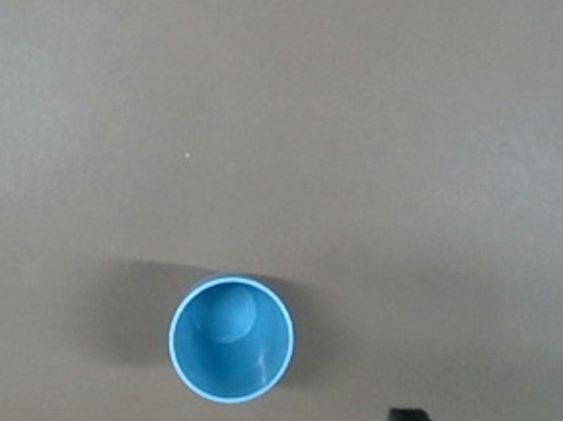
Prompt: Calculate the distance from pixel column 205, row 227 to the cup at column 234, row 344. Give it in inches.
Response: 3.6 inches

Prompt: Checking: how far is the cup at column 234, row 344 from my camera right now in inches?
Response: 22.6 inches

Prompt: Tell me the distance from the viewpoint to pixel column 176, row 264. Give it in inches.
Response: 22.8 inches

Prompt: Is pixel column 156, row 133 less than 40 inches away from where the picture was taken? Return a boolean.
Response: True

Prompt: How far does pixel column 10, row 396 lie from the point of view of this shot in inches?
Response: 22.4 inches

Prompt: please estimate depth for pixel column 509, row 357
Give it in inches.
Response: 24.1 inches

Prompt: Pixel column 156, row 133 and pixel column 82, row 355: distance in inches?
Response: 7.1 inches

Prompt: How far is pixel column 10, row 396 located from pixel column 176, row 264 in inches?
Response: 6.4 inches

